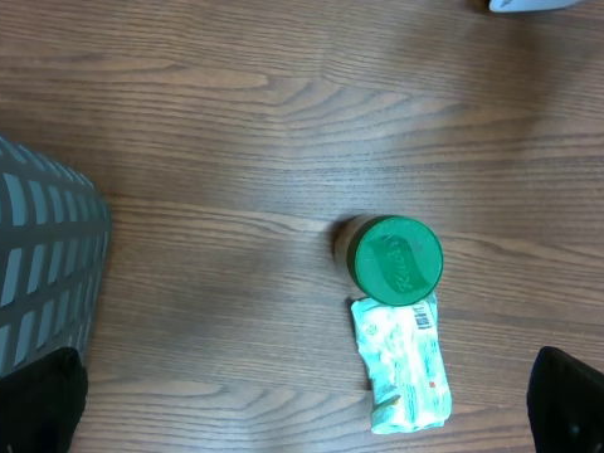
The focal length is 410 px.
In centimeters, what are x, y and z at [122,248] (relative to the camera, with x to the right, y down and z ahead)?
(-16.2, 2.0, 36.1)

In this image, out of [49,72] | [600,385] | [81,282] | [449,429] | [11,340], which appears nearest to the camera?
[600,385]

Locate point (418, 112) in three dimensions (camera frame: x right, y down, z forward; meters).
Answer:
(0.106, -0.105, 0.381)

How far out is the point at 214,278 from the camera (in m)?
0.369

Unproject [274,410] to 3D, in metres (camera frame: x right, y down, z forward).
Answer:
(-0.026, 0.172, 0.380)

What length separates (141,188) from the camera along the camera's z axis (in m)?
0.360

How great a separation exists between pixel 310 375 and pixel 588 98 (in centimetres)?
37.0

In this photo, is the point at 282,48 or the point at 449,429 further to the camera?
the point at 449,429

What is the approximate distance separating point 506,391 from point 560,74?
30.5cm

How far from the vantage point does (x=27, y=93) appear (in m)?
0.348

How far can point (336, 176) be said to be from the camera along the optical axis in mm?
376

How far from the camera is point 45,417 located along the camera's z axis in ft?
0.256

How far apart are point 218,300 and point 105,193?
5.49 inches

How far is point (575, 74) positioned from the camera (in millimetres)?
393

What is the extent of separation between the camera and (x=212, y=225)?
36.7 cm

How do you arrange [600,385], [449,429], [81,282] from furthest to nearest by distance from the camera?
[449,429], [81,282], [600,385]

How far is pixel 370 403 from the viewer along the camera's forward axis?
1.270ft

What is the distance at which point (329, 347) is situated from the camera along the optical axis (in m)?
0.381

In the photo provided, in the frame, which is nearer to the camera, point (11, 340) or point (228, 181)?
point (11, 340)

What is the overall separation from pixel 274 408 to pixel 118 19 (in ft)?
1.245

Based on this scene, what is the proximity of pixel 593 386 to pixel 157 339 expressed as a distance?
0.353m

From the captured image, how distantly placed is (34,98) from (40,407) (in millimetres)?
362

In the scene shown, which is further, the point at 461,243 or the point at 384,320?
the point at 461,243
